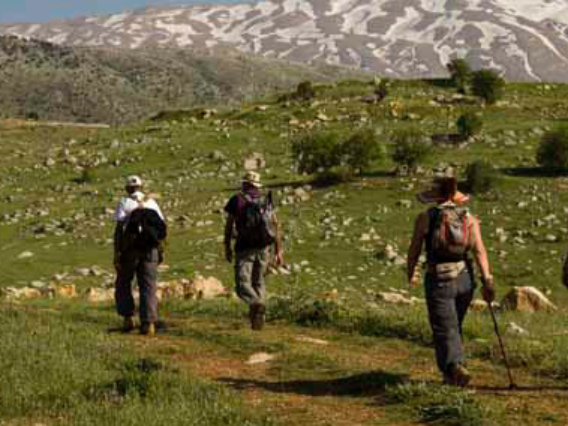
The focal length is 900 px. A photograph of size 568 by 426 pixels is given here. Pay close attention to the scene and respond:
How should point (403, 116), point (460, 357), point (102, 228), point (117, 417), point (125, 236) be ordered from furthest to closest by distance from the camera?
point (403, 116) > point (102, 228) > point (125, 236) > point (460, 357) > point (117, 417)

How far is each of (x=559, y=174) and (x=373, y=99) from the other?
24.1 metres

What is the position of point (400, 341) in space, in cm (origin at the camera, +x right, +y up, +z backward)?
(153, -168, -1179)

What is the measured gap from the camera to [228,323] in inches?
540

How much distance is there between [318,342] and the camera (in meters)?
11.9

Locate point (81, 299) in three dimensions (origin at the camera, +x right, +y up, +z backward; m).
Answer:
(-4.23, -1.81, -19.20)

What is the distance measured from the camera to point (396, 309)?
13881 millimetres

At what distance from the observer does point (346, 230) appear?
3208 cm

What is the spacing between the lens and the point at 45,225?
3502 cm

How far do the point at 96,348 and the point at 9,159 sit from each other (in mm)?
48251

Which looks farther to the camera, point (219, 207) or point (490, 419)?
point (219, 207)

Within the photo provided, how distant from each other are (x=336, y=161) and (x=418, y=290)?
1604cm

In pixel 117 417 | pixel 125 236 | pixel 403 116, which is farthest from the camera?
pixel 403 116

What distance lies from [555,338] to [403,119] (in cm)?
4220

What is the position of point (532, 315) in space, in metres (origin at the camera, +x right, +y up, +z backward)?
(3.89, -1.61, -13.96)

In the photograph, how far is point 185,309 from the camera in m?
15.2

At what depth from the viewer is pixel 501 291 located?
2495 cm

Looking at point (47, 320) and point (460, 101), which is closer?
point (47, 320)

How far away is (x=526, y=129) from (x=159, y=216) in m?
37.0

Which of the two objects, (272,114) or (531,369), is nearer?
(531,369)

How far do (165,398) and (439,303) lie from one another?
9.10ft

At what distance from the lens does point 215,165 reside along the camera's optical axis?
44.9 m

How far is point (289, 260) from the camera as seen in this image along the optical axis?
93.1 ft
